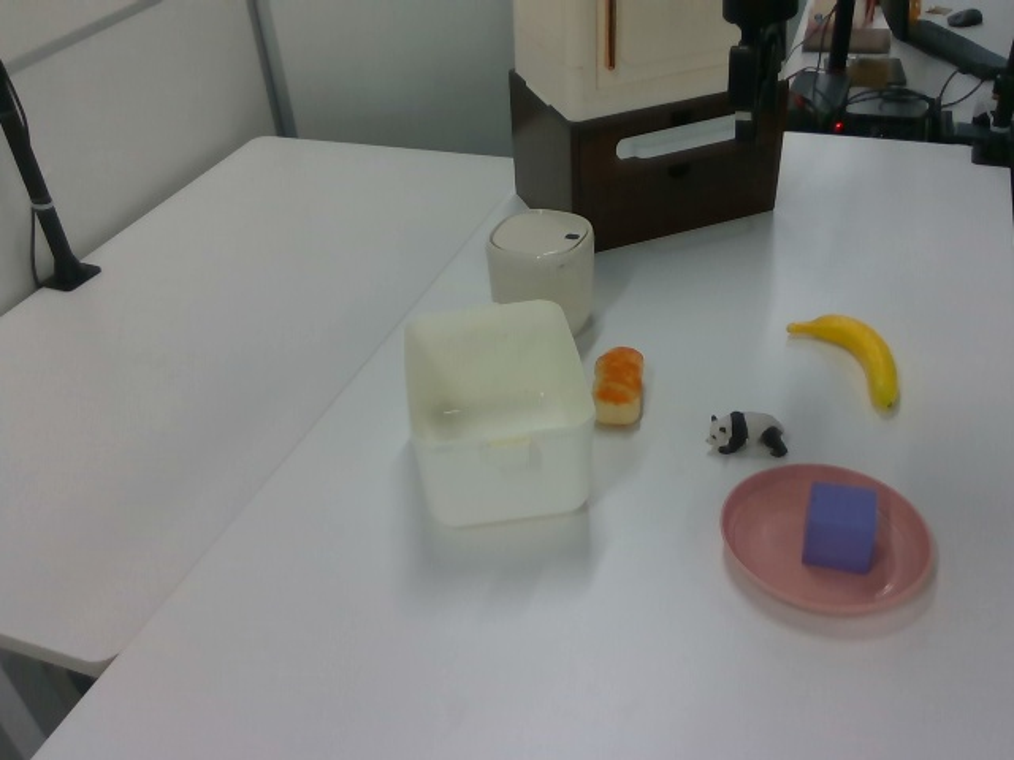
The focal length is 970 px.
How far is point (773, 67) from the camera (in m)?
1.045
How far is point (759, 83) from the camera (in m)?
0.981
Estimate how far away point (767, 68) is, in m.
0.980
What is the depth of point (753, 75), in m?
0.952
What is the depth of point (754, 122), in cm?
100.1
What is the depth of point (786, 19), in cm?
95.5
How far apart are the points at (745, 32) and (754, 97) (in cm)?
6.4
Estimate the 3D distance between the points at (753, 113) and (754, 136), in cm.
2.6
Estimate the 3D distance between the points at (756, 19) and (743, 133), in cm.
11.3
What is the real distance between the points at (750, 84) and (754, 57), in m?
0.026
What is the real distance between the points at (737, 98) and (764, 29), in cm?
7.2
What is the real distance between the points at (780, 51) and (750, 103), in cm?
9.8
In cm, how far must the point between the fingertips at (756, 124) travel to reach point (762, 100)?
4.5
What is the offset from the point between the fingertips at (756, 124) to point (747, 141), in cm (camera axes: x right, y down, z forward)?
-1.9, 2.8, -3.5
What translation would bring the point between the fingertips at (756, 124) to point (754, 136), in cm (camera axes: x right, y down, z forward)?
-1.2, 2.4, -4.2
